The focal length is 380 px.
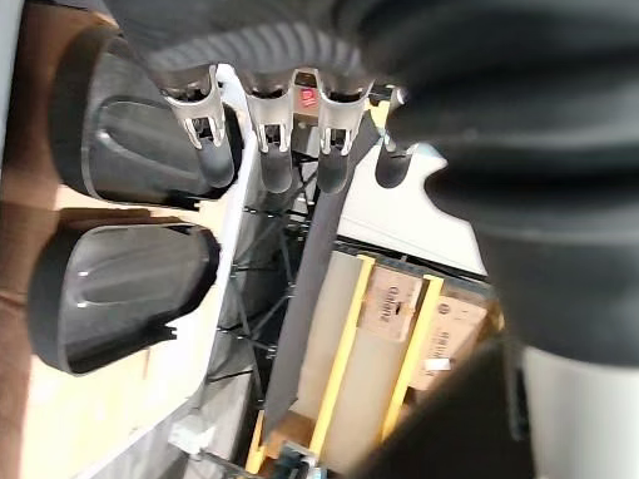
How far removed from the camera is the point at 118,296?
1.202 ft

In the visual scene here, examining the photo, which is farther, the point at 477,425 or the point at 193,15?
the point at 477,425

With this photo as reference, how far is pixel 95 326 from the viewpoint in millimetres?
340

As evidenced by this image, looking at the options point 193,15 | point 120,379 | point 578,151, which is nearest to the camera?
point 578,151

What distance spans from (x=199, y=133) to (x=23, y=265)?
24.6cm

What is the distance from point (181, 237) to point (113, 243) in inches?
4.40

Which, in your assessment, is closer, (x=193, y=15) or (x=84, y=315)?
(x=193, y=15)

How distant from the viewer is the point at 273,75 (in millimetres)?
106

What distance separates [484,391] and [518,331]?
0.315 ft

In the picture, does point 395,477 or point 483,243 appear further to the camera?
point 395,477

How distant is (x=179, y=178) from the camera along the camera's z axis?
0.414m

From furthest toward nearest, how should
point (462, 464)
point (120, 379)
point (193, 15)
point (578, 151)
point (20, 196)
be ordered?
point (120, 379) → point (20, 196) → point (462, 464) → point (193, 15) → point (578, 151)

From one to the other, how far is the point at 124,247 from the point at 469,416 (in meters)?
0.329

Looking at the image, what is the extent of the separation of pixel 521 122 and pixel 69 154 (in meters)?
0.295

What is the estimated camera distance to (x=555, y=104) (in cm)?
4.8

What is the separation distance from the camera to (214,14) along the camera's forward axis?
0.072 m

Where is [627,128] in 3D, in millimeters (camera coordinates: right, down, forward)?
(36, -13, 46)

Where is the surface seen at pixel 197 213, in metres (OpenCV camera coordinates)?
(-0.158, -0.033, 0.487)

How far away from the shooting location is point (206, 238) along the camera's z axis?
1.646 ft

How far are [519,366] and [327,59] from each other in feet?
0.231

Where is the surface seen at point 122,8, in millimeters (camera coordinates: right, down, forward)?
(-38, -45, 73)

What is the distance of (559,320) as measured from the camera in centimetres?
5.6

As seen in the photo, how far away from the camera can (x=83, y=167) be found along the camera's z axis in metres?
0.265
